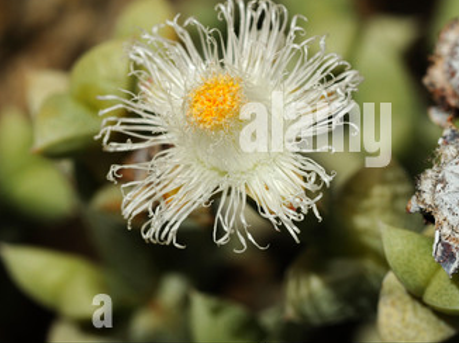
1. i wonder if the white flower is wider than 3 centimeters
No.
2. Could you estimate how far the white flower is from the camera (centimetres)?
8.6 centimeters.
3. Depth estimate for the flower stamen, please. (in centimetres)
8.6 centimeters.
